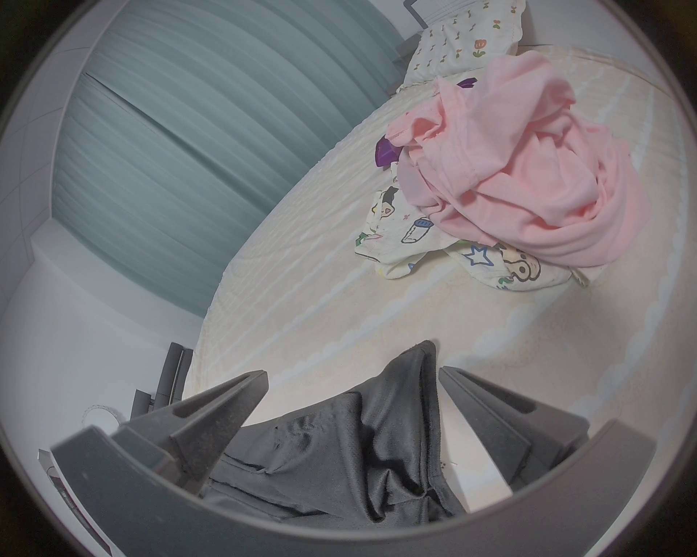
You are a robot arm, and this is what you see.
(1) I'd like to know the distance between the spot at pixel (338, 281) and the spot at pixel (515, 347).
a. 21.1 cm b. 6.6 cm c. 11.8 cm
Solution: a
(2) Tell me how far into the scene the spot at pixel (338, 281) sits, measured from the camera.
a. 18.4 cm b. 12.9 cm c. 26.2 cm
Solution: c
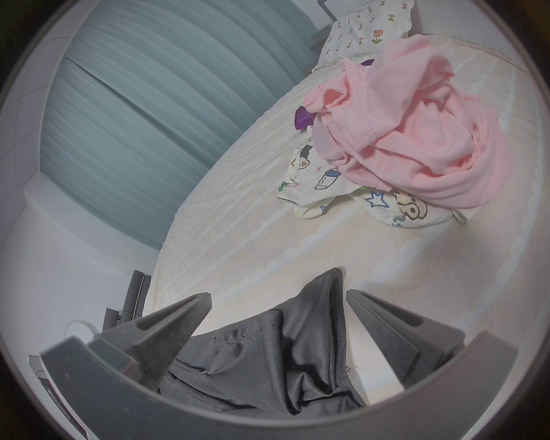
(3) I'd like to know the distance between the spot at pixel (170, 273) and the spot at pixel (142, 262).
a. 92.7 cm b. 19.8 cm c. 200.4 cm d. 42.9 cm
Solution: c
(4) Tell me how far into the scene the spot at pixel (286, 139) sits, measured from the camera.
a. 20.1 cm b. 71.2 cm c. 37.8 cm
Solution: c
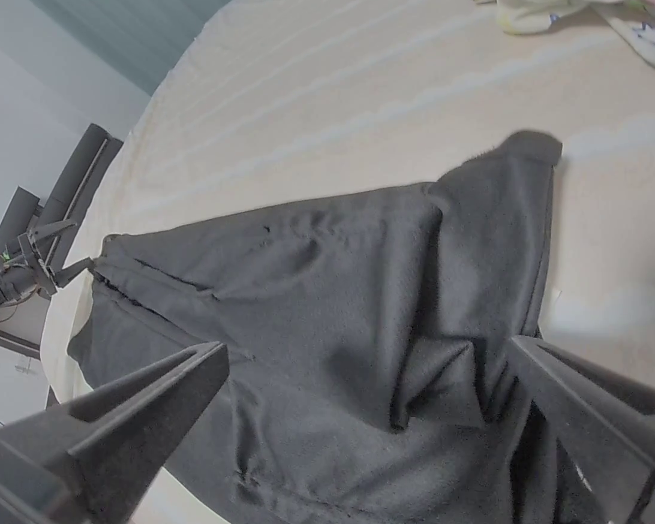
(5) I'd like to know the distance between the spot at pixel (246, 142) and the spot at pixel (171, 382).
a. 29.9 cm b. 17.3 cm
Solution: a
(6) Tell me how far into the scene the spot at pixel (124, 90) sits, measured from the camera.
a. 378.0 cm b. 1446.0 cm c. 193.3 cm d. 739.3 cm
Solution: c
